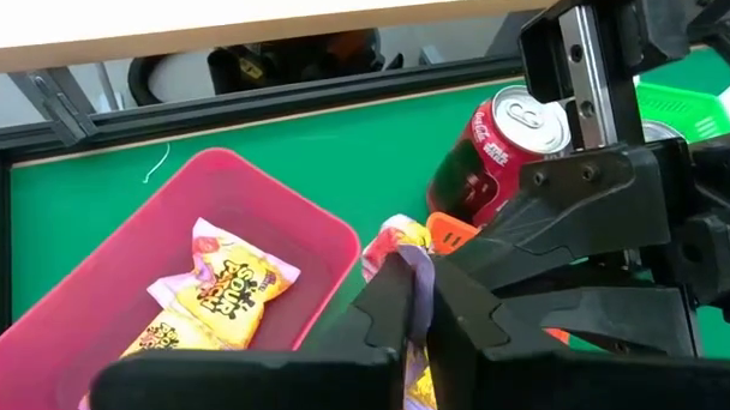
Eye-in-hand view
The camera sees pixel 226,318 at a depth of 25 centimetres.
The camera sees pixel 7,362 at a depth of 20 centimetres.
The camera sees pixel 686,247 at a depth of 12 centimetres.
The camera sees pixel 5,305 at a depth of 25 centimetres.
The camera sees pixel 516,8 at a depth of 51 centimetres.
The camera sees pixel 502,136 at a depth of 24 centimetres.
